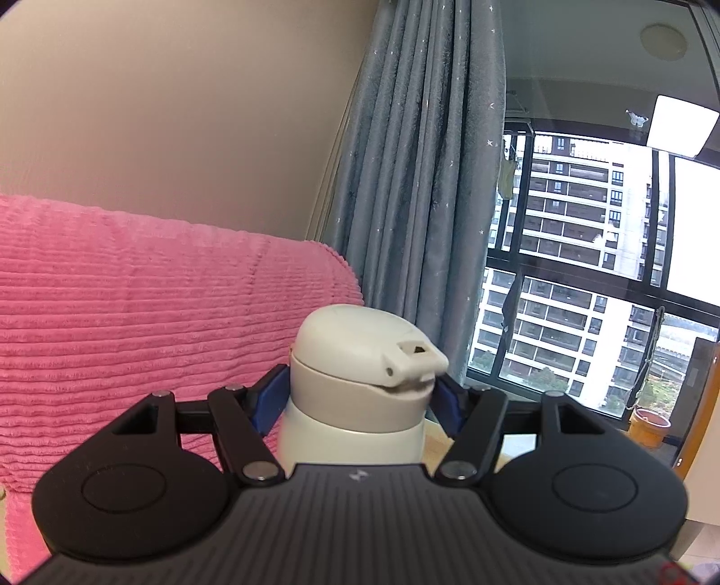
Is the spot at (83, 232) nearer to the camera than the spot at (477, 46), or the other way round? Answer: Closer: the spot at (83, 232)
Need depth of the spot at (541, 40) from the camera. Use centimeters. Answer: The depth is 143.6 centimeters.
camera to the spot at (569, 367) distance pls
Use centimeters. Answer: Estimated at 204.7 centimeters.
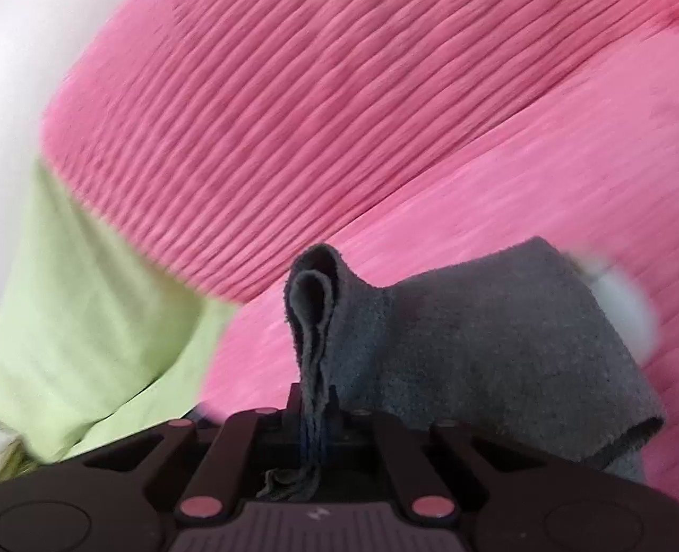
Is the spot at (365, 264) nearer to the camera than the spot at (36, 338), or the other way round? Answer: Closer: the spot at (365, 264)
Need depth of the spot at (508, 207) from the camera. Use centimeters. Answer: The depth is 30.2 centimeters.
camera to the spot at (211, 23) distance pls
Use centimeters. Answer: Estimated at 36.0 centimeters.
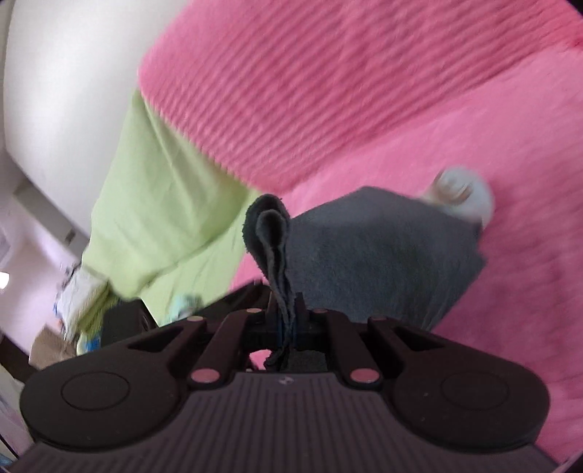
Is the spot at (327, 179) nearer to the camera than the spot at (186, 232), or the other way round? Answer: Closer: the spot at (327, 179)
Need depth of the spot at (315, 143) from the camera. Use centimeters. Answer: The depth is 49.3 centimeters.
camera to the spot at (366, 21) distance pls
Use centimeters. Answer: Estimated at 29.6 centimeters.
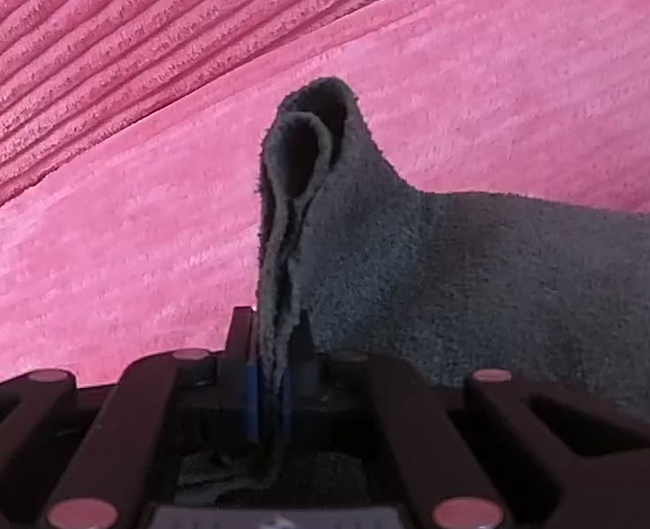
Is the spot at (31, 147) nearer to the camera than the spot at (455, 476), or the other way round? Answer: Closer: the spot at (455, 476)
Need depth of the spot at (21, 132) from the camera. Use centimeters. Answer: The depth is 49.5 centimeters.
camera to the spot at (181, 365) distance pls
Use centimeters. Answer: Estimated at 9.5 centimeters.
